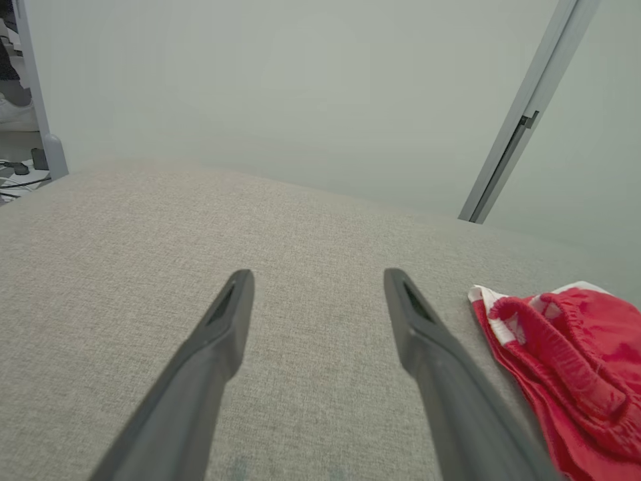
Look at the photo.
### From pixel [391, 375], how far is pixel [151, 70]? Give it in millimetres. Tell me briefly.
743 mm

### Who's closer to the camera, pixel [240, 49] or pixel [262, 273]? Tell me briefly.
Pretty sure it's pixel [262, 273].

### Depth reading at pixel [391, 375]? Give it in millimetres. Tell me briefly.
The camera is 205 mm from pixel [391, 375].

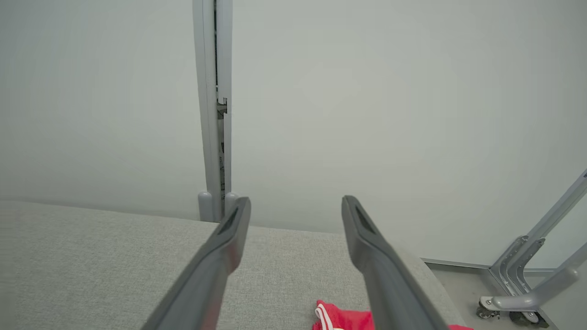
### From the garment seen at [342, 318], how far is pixel [358, 76]? Give it in millimetres. Tell me briefly.
452 mm

### Who's closer to the camera, pixel [489, 52] or the garment seen at [342, 318]? Tell me briefly.
Pretty sure it's the garment seen at [342, 318].

### Depth reading at pixel [226, 120]? Give it in millimetres. Tell me briefly.
The camera is 533 mm from pixel [226, 120].

